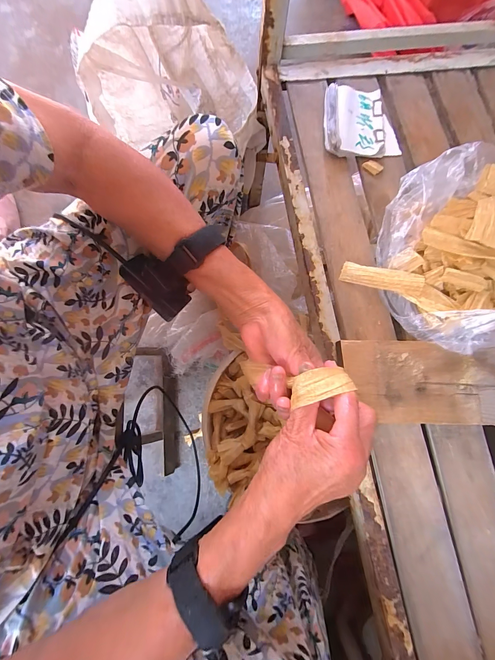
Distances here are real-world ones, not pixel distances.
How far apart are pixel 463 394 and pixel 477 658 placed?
247 mm

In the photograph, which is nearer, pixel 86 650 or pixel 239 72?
pixel 86 650

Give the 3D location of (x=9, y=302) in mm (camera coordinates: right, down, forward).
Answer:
(-194, -24, 227)

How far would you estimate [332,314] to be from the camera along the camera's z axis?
338mm

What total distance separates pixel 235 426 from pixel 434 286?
1.033ft

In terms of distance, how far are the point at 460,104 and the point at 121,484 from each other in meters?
0.674

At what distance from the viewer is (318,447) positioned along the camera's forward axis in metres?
0.219

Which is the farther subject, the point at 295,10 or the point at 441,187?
the point at 295,10

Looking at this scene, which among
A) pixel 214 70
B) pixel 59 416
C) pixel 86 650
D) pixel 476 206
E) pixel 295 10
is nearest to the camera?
pixel 86 650

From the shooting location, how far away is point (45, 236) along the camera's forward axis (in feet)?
0.943

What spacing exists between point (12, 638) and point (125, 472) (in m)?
0.131

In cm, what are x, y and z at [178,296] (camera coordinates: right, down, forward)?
(-6.8, -3.5, 27.6)

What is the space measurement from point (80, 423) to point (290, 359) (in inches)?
8.32

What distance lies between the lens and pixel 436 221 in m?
0.321

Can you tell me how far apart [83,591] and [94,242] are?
1.021ft

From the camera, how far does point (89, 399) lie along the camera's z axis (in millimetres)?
300

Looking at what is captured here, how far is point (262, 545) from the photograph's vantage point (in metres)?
0.211

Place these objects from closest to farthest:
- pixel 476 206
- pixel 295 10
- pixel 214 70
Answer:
pixel 476 206
pixel 214 70
pixel 295 10

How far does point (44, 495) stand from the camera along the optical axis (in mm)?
248

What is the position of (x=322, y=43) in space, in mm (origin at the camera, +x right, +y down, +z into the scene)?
(108, -417, 385)

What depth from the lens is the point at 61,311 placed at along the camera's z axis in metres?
0.298

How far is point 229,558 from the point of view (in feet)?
0.679

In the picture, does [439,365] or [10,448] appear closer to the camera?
[10,448]
